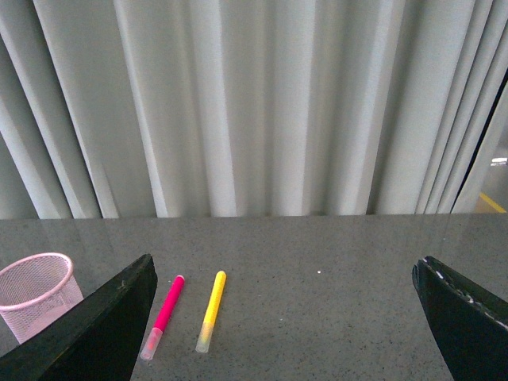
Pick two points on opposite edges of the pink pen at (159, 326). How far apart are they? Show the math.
Actual size ≈ 13.2 cm
Endpoints: (145, 359), (181, 275)
Apparent size = √((181 - 145)² + (359 - 275)²) = 91 px
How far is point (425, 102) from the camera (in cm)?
52.8
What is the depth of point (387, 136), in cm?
61.3
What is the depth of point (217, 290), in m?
0.462
